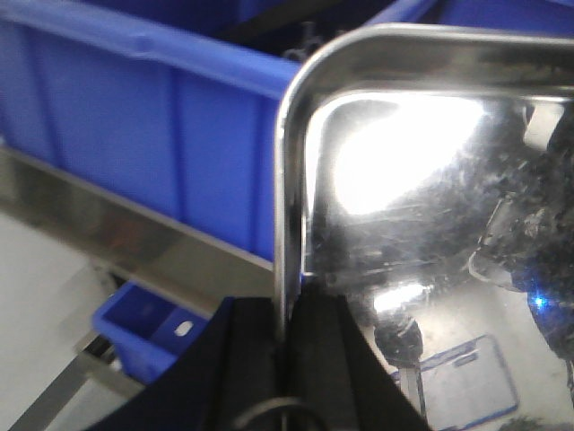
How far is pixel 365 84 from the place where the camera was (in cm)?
13.3

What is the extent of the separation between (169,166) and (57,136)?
4.86 inches

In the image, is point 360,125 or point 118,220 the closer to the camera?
point 360,125

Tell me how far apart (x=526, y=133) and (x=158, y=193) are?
28.9 centimetres

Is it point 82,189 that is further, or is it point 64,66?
point 82,189

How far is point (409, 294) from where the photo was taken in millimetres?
155

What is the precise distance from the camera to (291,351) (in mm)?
92

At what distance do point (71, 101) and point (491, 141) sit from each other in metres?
0.321

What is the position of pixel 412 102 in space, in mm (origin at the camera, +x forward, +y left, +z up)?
(137, -42, 30)

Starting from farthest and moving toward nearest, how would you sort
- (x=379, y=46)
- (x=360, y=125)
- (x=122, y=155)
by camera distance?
(x=122, y=155)
(x=360, y=125)
(x=379, y=46)

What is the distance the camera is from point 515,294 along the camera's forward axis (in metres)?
0.157

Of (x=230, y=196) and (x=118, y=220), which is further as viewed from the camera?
(x=118, y=220)

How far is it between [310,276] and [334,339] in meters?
0.057

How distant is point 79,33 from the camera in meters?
0.272

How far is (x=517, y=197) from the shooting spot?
146 mm

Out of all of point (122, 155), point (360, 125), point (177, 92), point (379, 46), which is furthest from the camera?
point (122, 155)

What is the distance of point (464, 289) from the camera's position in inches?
6.15

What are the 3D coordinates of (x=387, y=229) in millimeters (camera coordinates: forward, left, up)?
(147, -36, -10)

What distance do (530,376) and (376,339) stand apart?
0.195 ft

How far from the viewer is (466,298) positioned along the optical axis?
6.16 inches

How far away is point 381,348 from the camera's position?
0.527 ft

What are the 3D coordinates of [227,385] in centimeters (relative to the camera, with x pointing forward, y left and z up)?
(8.2, 0.9, -3.4)
